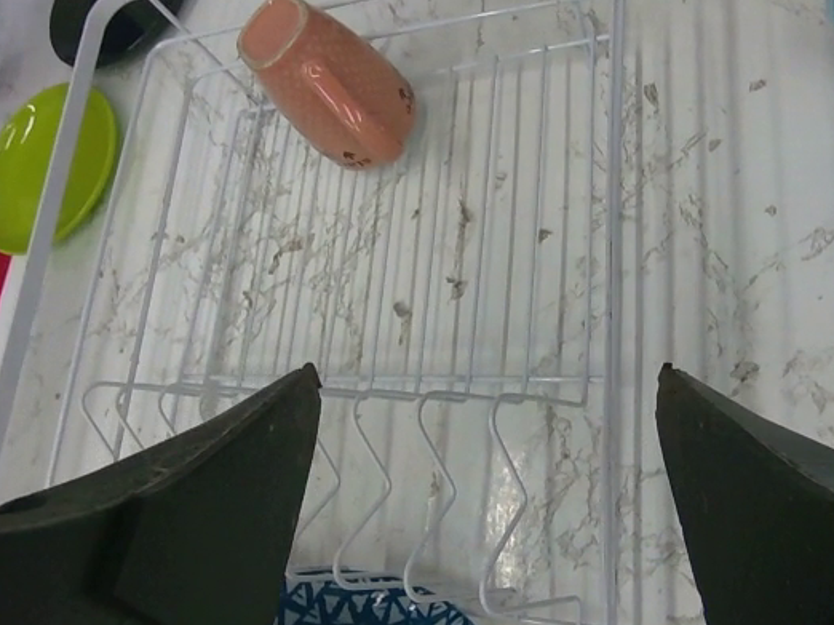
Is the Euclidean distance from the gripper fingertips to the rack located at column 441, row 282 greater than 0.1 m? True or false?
True

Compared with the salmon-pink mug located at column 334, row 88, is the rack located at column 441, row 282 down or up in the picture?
Down

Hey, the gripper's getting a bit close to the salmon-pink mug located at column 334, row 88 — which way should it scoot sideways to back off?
Right

